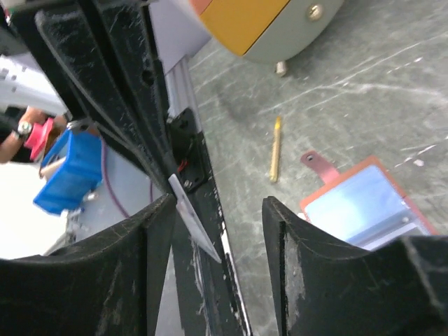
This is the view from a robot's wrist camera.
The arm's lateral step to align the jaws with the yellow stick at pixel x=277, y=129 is 0.074 meters right.
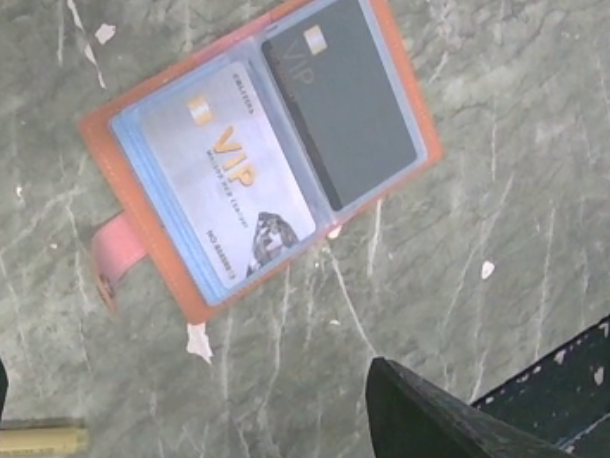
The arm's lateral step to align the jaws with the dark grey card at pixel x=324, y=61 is 0.049 meters right.
